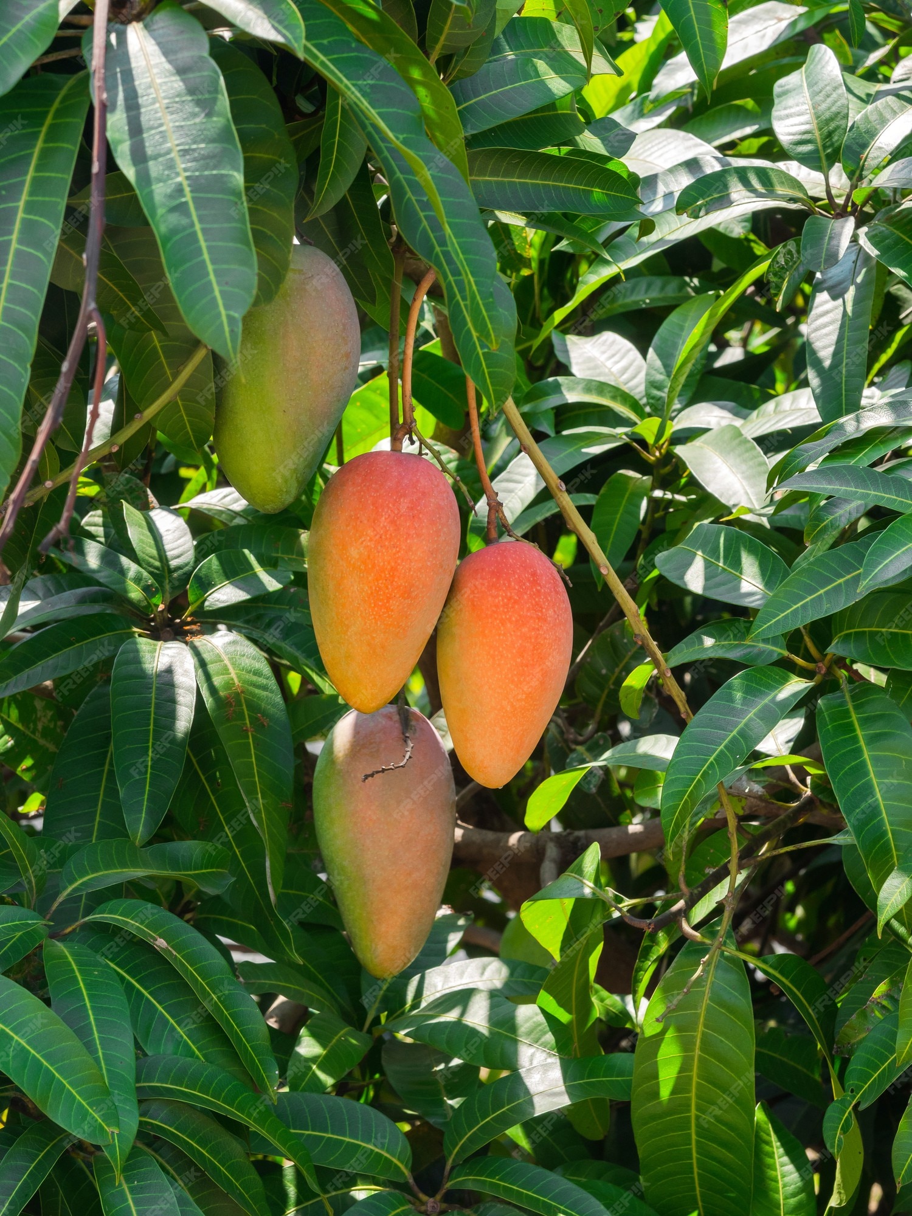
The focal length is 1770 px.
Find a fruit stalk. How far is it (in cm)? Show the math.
Position in the image: (596, 554)
Endpoints: (506, 401), (690, 717)
Span in pixels = √((690 - 506)² + (717 - 401)²) = 366 px
True span ≈ 17.2 cm
Depth = focal length × true span / span in pixels = 1770 × 17.2 / 366 = 83.2 cm
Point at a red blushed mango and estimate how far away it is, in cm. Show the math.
Position in the image: (384, 832)
Endpoints: (382, 710), (389, 975)
Span in pixels = √((389 - 382)² + (975 - 710)²) = 265 px
True span ≈ 13.2 cm
Depth = focal length × true span / span in pixels = 1770 × 13.2 / 265 = 88.2 cm
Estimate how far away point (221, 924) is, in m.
1.02
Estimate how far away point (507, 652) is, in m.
0.80
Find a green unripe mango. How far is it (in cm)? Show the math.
Position in the image: (288, 383)
Endpoints: (252, 504), (324, 254)
Span in pixels = √((324 - 252)² + (504 - 254)²) = 260 px
True span ≈ 11.6 cm
Depth = focal length × true span / span in pixels = 1770 × 11.6 / 260 = 79.0 cm
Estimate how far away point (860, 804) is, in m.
0.89
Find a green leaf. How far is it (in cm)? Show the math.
Position in the image: (250, 735)
Endpoints: (224, 633), (275, 901)
Span in pixels = √((275 - 224)² + (901 - 633)²) = 273 px
True span ≈ 14.2 cm
Depth = focal length × true span / span in pixels = 1770 × 14.2 / 273 = 92.1 cm
